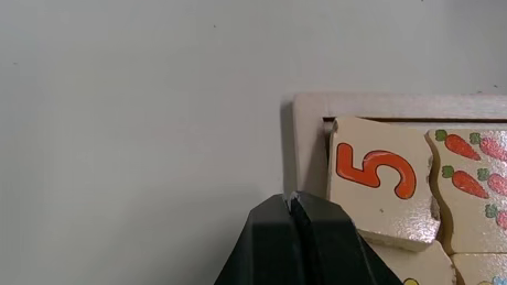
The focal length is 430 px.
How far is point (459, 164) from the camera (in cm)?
11.9
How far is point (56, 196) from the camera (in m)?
0.113
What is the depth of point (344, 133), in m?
0.122
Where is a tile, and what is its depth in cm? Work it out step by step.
Pixel: (379, 161)
Endpoints: (328, 180), (428, 185)
Size in pixels = √((428 − 328)² + (185 − 180)²) = 100 px
Real size ≈ 2.8 cm
Depth = focal length × real size ÷ size in pixels = 430 × 2.8 ÷ 100 = 12.0 cm
